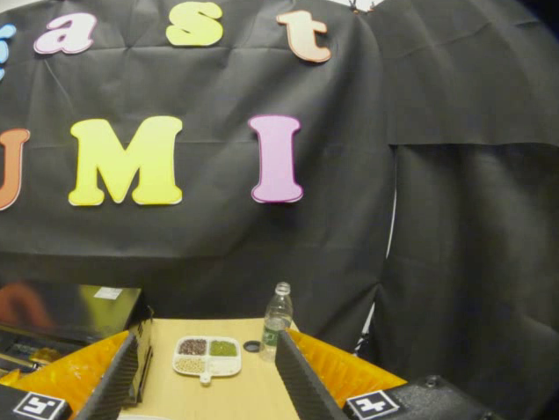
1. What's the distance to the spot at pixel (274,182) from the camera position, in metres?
Looks like 0.864 m.
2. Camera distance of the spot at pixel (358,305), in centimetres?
Its depth is about 99.9 cm.
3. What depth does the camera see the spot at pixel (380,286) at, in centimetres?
100.1 cm from the camera.
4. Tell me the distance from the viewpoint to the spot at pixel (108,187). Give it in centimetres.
It's about 71.6 cm away.
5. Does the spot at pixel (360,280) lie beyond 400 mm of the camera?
Yes
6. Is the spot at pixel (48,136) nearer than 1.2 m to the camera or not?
Yes
